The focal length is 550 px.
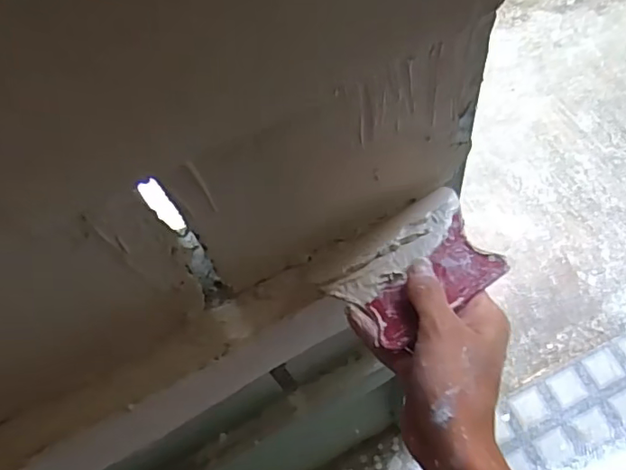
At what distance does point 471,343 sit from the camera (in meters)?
0.303

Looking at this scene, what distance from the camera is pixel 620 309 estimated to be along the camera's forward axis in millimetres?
1230

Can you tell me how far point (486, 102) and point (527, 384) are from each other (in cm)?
79.2

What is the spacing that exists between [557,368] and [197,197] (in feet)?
3.610

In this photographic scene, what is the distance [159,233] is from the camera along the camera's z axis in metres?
0.340

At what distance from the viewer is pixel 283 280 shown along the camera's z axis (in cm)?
43.2

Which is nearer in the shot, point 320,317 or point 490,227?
point 320,317

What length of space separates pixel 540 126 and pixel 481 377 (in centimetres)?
137.1

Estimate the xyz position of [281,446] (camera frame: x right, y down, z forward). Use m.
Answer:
(-0.065, 0.450, 1.152)

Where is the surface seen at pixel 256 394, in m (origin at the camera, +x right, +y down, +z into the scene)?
(-0.066, 0.194, 0.665)

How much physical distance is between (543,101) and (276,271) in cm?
135.6

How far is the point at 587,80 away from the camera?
154.4cm

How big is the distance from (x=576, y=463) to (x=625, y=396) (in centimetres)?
19.3

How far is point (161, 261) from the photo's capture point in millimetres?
356

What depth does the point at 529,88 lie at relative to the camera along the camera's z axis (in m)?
1.562

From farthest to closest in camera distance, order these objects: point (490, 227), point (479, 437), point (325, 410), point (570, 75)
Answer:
point (570, 75) > point (490, 227) > point (325, 410) > point (479, 437)

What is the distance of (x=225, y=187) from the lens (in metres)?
0.332

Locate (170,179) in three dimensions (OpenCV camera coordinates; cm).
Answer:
(-7.1, -2.6, 30.5)

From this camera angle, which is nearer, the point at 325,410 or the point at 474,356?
the point at 474,356

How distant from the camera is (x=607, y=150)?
1.433 meters

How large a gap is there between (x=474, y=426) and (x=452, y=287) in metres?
0.101

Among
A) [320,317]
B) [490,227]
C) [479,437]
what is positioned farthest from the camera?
[490,227]

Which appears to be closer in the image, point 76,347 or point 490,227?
point 76,347
